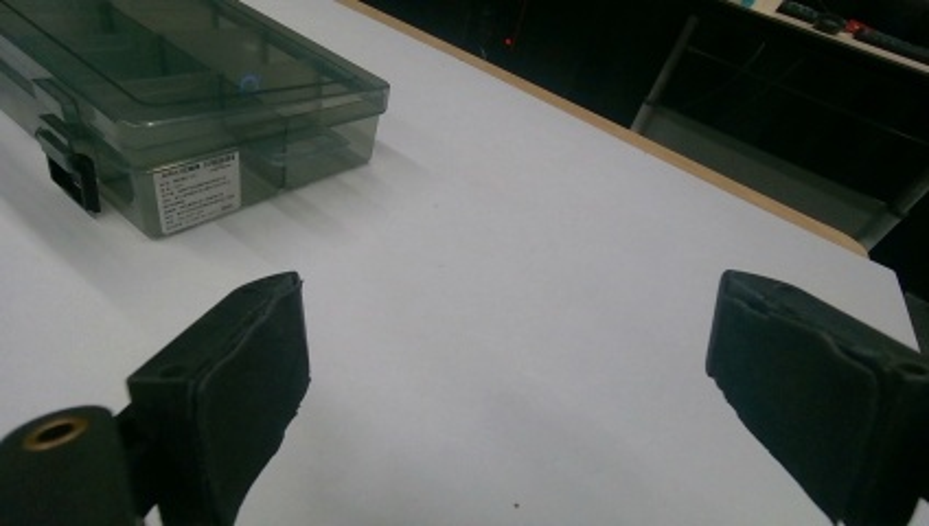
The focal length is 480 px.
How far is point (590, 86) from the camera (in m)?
1.704
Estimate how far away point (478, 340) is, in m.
0.193
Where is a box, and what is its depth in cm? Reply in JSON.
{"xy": [189, 108], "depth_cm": 17.5}
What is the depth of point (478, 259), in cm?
23.3
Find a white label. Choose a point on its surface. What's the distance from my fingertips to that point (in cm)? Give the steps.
Where the fingertips would meet: at (501, 299), depth ~ 11.2 cm
White label: at (198, 187), depth ~ 18.9 cm
Ahead = object depth - fingertip depth = 18.9 - 11.2 = 7.7 cm
Right of the fingertips ~ -11.5 cm
Down from the fingertips ~ -3.9 cm
Distance = sqrt(ahead**2 + right**2 + down**2) = sqrt(7.7**2 + (-11.5)**2 + (-3.9)**2) = 14.4 cm
